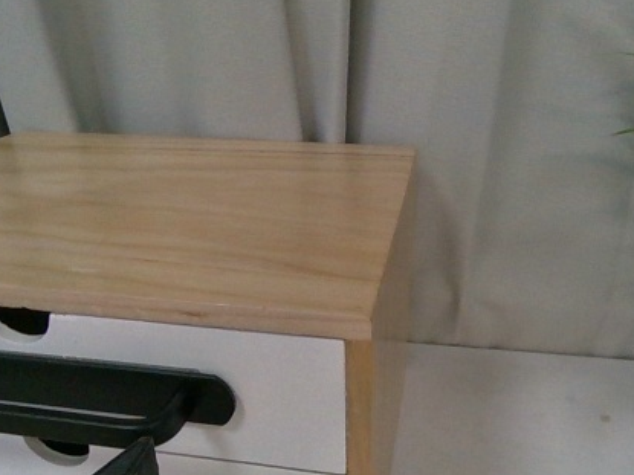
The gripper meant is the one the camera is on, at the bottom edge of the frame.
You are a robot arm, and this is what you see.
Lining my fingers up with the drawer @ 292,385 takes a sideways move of 3.3cm to the left.
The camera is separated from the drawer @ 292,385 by 27.6cm.
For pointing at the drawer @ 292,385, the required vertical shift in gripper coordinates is down.
